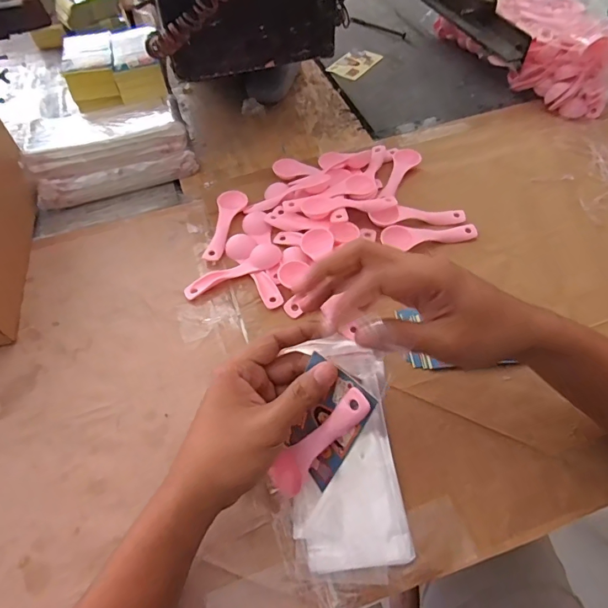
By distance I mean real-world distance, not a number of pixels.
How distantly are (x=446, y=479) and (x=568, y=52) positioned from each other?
0.595 meters

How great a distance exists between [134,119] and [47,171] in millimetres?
124

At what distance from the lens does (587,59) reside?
0.588 m

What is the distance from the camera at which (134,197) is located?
1.884 ft

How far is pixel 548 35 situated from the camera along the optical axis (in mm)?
618

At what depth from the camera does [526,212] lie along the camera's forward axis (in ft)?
1.736

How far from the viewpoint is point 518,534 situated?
0.345m

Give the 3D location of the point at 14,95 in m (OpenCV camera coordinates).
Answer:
(-0.487, -0.351, 0.732)

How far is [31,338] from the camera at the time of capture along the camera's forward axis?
0.445 m

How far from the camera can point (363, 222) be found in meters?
0.513

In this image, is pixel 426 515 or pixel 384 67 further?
pixel 384 67

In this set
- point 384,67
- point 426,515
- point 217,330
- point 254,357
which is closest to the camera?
point 254,357

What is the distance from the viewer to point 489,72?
2.281ft

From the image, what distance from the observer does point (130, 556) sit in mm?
266

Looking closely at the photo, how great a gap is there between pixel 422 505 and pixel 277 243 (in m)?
0.301

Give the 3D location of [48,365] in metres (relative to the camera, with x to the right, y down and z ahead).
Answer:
(-0.250, 0.060, 0.426)

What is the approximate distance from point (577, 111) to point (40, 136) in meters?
0.744

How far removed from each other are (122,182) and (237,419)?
1.302ft

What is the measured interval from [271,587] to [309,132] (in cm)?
56.2

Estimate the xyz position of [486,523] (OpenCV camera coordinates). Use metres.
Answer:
(0.147, 0.176, 0.349)

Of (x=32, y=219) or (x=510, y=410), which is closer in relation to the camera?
(x=510, y=410)

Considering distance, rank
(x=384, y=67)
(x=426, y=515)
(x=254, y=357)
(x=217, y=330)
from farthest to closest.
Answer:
(x=384, y=67) → (x=217, y=330) → (x=426, y=515) → (x=254, y=357)

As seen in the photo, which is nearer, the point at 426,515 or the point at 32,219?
the point at 426,515
